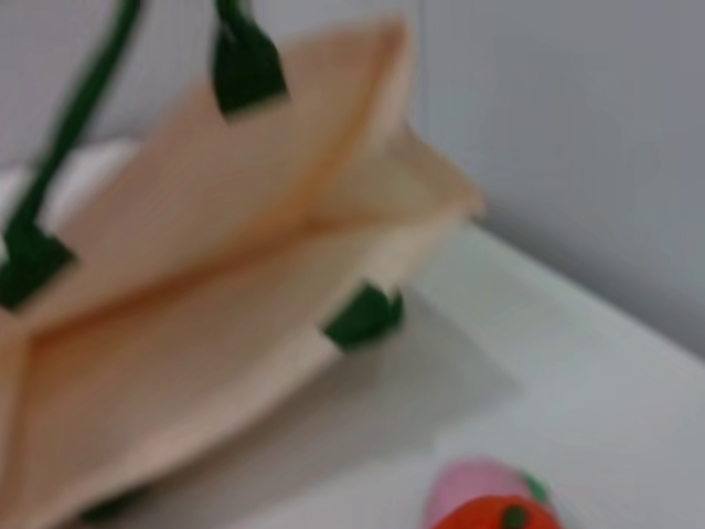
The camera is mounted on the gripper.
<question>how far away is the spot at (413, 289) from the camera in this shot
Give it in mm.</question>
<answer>approximately 496 millimeters</answer>
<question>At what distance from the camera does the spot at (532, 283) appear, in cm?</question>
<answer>approximately 49 centimeters</answer>
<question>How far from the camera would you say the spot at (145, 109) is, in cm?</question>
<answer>approximately 87 centimeters</answer>
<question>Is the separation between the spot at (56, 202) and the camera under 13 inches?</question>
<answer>no</answer>
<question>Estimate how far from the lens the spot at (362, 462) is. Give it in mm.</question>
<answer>approximately 362 millimeters</answer>
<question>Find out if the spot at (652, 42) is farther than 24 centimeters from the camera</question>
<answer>yes</answer>
